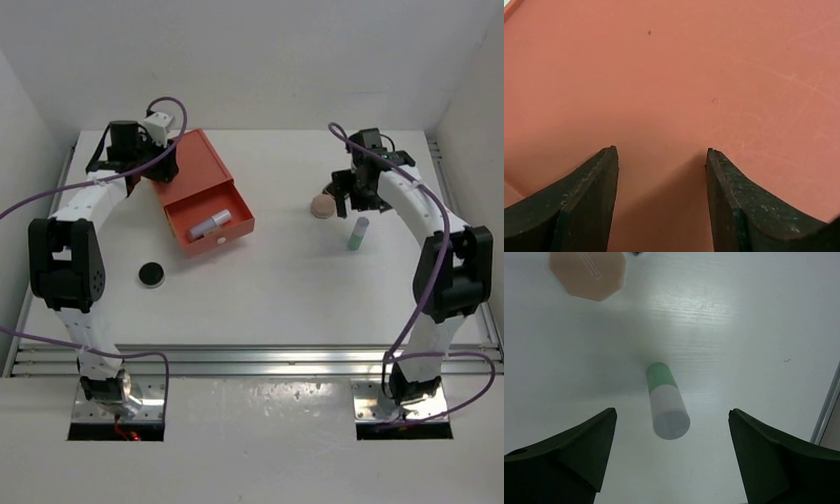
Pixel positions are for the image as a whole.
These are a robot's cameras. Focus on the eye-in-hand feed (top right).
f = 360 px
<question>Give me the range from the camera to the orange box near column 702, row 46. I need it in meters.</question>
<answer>approx. 0.157 m</answer>
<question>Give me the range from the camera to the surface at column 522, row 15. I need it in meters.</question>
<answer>approx. 0.160 m</answer>
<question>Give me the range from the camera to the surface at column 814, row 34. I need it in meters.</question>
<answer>approx. 0.158 m</answer>
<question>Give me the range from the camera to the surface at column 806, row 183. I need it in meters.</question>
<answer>approx. 0.151 m</answer>
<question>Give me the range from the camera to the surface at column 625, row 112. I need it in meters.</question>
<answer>approx. 0.154 m</answer>
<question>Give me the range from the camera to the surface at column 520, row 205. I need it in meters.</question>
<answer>approx. 0.089 m</answer>
